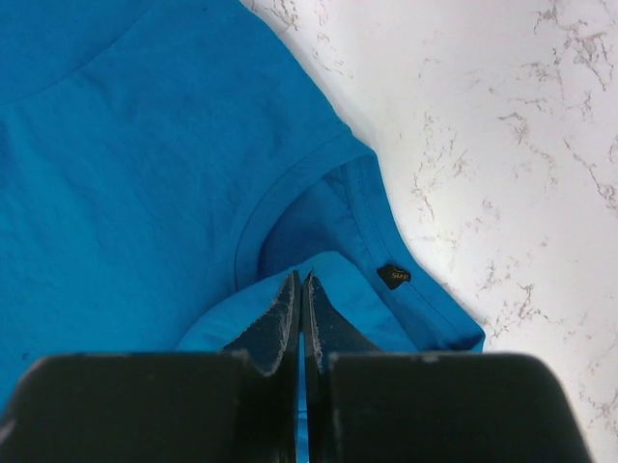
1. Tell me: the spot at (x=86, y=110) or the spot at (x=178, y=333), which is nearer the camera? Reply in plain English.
Of the two, the spot at (x=86, y=110) and the spot at (x=178, y=333), the one nearest the camera is the spot at (x=86, y=110).
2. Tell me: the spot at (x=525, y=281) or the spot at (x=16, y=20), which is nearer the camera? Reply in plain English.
Of the two, the spot at (x=525, y=281) and the spot at (x=16, y=20), the one nearest the camera is the spot at (x=16, y=20).
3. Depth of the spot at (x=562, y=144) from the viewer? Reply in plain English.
The distance from the camera to the spot at (x=562, y=144) is 22.3 centimetres.
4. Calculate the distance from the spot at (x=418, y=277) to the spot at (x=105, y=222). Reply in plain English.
Measured point to point, the spot at (x=418, y=277) and the spot at (x=105, y=222) are 19.9 centimetres apart.
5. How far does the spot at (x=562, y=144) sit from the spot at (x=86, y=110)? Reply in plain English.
Going straight from the spot at (x=86, y=110) to the spot at (x=562, y=144) covers 28.1 centimetres.
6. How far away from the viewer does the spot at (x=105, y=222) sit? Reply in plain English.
Looking through the camera, the spot at (x=105, y=222) is about 23.3 centimetres away.
